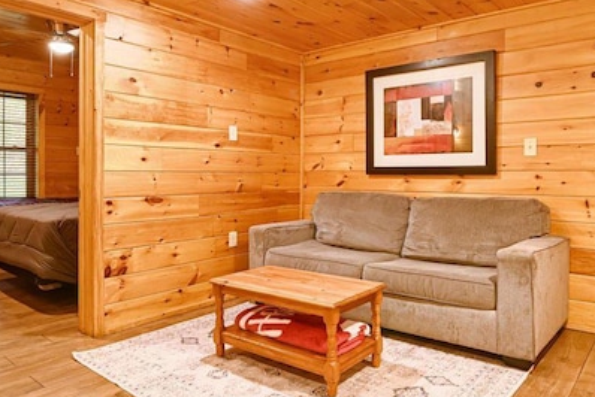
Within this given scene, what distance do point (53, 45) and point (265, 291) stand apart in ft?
12.6

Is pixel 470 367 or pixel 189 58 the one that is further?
pixel 189 58

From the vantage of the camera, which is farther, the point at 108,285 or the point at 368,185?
the point at 368,185

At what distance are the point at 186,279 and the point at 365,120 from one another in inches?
76.6

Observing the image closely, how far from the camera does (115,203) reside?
308 centimetres

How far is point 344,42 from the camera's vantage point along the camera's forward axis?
3.99m

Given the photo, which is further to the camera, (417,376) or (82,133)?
(82,133)

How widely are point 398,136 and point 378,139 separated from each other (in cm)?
19

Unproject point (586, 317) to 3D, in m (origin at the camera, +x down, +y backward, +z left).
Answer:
(0.76, -2.89, -1.87)

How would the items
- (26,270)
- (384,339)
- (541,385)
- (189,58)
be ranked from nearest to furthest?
(541,385) < (384,339) < (189,58) < (26,270)

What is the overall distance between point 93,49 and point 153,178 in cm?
91

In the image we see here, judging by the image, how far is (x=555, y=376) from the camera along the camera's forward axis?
7.58ft

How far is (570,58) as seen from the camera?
285 cm

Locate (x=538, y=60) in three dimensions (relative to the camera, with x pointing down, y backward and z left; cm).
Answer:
(-95, -298, -166)

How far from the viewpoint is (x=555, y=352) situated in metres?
2.60

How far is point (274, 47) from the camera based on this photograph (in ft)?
13.5

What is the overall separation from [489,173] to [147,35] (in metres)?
2.61

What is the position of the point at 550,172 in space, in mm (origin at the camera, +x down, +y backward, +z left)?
(-177, -2976, -1712)

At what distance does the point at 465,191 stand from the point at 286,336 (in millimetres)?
1815

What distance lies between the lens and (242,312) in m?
2.64

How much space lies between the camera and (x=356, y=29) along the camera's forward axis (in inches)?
142

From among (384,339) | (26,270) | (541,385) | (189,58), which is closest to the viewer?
(541,385)

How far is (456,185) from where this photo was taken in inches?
135
